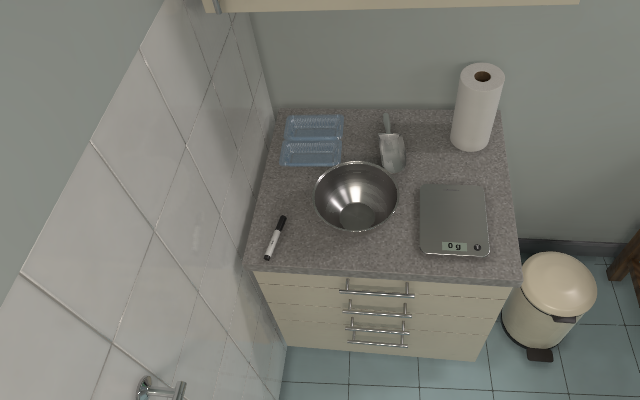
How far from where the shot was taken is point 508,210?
1.259 metres

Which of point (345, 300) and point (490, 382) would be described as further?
point (490, 382)

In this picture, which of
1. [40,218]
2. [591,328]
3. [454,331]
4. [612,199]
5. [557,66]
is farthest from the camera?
[591,328]

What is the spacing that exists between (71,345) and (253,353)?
917 mm

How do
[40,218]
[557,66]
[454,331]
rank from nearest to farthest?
[40,218] < [557,66] < [454,331]

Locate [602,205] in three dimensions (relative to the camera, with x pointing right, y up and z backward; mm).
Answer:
(1074, -21, -1822)

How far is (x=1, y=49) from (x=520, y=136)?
1.468 m

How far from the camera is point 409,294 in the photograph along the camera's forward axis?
4.137 feet

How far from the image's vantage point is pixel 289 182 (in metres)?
1.391

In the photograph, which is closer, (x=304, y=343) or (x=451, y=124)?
(x=451, y=124)

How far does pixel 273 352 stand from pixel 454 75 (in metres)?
1.142

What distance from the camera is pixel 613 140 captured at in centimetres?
154.7

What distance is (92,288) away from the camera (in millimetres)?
679

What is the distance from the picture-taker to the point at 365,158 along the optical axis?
1414mm

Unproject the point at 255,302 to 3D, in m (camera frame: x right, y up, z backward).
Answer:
(-0.202, -0.321, -1.502)

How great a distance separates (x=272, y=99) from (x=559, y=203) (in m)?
1.162

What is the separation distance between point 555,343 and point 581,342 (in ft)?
0.454

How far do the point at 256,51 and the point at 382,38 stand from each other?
369mm

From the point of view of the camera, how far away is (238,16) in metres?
1.245

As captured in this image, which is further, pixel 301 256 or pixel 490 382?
pixel 490 382

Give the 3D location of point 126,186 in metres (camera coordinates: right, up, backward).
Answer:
(-0.305, 0.021, -0.756)

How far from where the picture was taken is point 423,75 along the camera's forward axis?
142.7cm

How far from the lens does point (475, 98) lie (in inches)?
48.35
